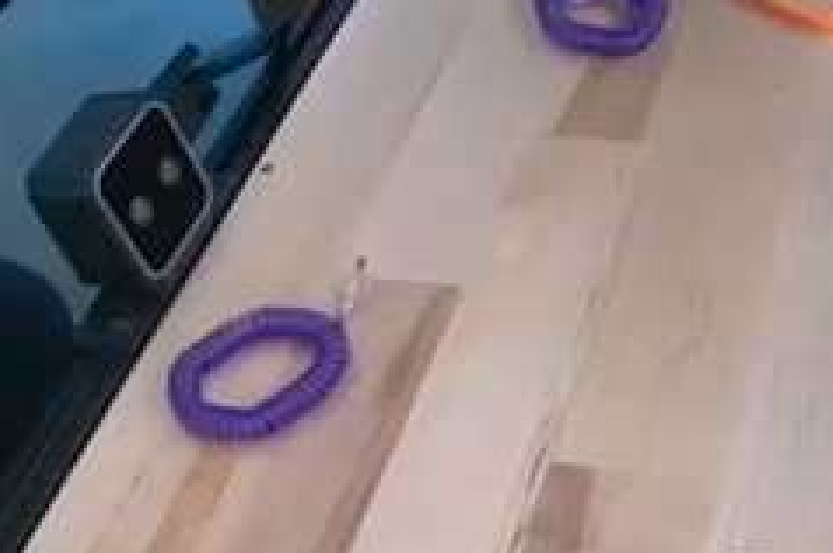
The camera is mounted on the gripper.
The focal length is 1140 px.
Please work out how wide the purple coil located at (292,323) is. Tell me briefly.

The estimated width of the purple coil located at (292,323) is 5 centimetres.

